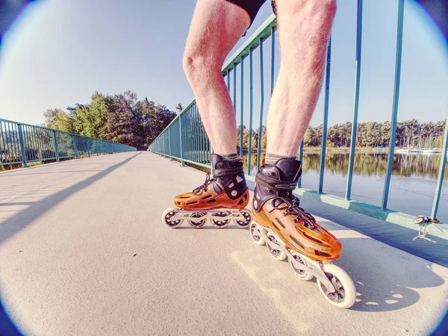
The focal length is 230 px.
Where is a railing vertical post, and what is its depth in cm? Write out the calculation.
Location: (325, 114)
Opposite edges: (320, 192), (331, 36)
Span in the image = √((331 − 320)² + (192 − 36)²) = 156 px
True span ≈ 58.5 cm
Depth = focal length × true span / span in the image = 230 × 58.5 / 156 = 86.2 cm
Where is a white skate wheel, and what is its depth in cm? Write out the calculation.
Location: (340, 285)
Opposite edges: (326, 263), (349, 308)
Span in the image = √((349 − 326)² + (308 − 263)²) = 51 px
True span ≈ 8.8 cm
Depth = focal length × true span / span in the image = 230 × 8.8 / 51 = 39.7 cm
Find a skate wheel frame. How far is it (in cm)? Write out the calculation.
Location: (310, 269)
Opposite edges: (249, 228), (355, 299)
Span in the image = √((355 − 249)² + (299 − 228)²) = 128 px
True span ≈ 23.7 cm
Depth = focal length × true span / span in the image = 230 × 23.7 / 128 = 42.6 cm
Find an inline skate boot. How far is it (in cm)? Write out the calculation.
Location: (297, 232)
Opposite edges: (258, 169), (345, 307)
Span in the image = √((345 − 258)² + (307 − 169)²) = 163 px
True span ≈ 35.9 cm
Depth = focal length × true span / span in the image = 230 × 35.9 / 163 = 50.7 cm
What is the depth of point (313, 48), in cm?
53.7
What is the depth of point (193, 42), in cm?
75.8
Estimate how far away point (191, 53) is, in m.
0.773
